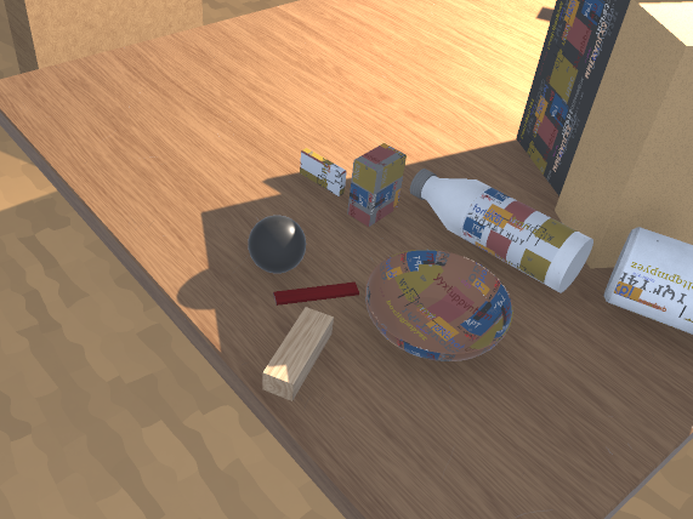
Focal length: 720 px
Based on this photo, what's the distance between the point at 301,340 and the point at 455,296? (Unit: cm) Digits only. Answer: 16.2
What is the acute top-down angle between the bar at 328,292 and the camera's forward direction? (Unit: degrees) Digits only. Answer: 70
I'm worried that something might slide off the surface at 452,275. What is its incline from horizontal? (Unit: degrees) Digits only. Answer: 45
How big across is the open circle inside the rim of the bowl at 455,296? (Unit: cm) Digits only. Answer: 12.5
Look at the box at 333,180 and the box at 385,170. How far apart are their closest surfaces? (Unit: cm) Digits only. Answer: 2.6
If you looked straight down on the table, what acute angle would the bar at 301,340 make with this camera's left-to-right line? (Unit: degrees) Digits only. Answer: 68
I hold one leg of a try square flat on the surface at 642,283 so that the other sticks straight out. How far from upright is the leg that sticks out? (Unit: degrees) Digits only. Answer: 68
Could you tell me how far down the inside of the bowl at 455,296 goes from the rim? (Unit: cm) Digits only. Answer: 3.2
